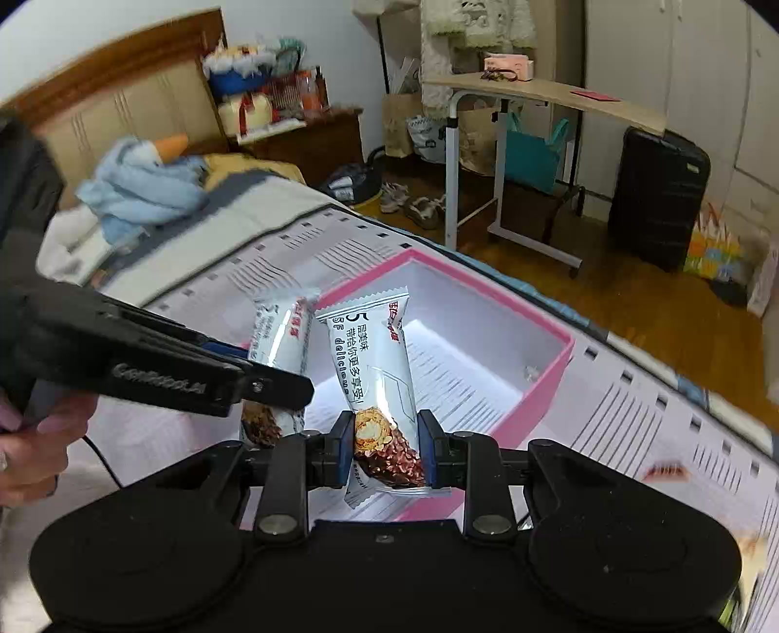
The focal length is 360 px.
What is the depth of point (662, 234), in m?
1.034
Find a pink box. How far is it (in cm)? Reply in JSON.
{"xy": [504, 357], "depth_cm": 35.4}
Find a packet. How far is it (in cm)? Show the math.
Position in the image: (366, 326)
Edge pixels: (361, 297), (381, 490)
Size in the image = sqrt((381 - 361)^2 + (490 - 297)^2) = 194 px
Physical size ≈ 8.0 cm
Distance from the camera = focal length * physical size / size in the image = 360 * 8.0 / 194 = 14.8 cm
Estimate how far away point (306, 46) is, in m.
1.140
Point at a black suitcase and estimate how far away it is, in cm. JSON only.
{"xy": [663, 174], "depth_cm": 88.6}
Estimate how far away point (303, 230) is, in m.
0.649
